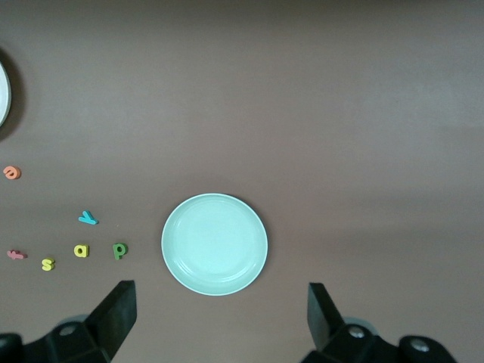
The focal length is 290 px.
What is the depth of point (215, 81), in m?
0.529
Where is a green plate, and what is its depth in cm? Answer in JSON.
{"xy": [215, 243], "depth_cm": 56.5}
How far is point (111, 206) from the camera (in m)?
0.572
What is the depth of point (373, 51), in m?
0.508
